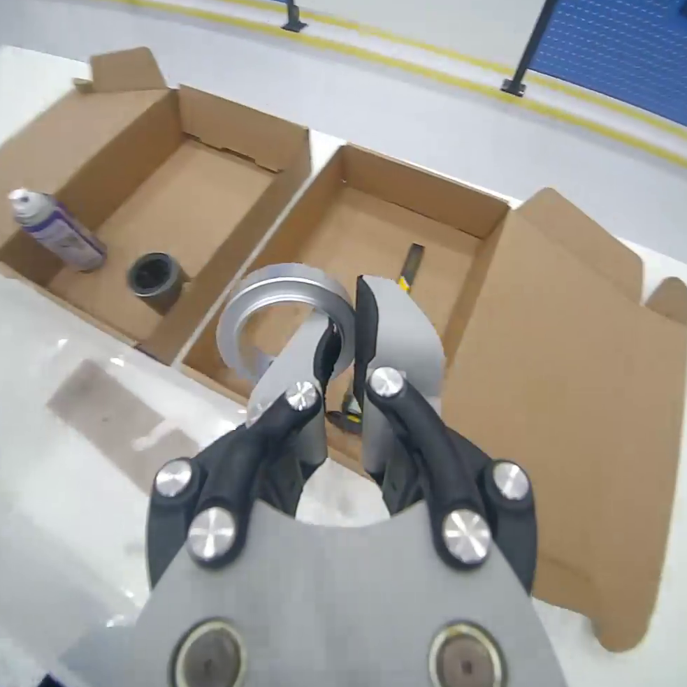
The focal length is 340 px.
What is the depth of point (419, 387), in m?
0.093
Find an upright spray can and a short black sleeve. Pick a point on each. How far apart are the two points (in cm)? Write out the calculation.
Upright spray can: pixel (58, 226), depth: about 32.9 cm
Short black sleeve: pixel (155, 280), depth: about 33.5 cm
Offset across the image: about 11.7 cm
Depth offset = 33.5 - 32.9 = 0.6 cm
Distance = sqrt(offset across the image^2 + depth offset^2) = sqrt(11.7^2 + 0.6^2) = 11.7 cm
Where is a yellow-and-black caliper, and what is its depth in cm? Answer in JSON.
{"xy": [412, 262], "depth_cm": 40.4}
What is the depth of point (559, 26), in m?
1.603
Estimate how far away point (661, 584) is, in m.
0.275
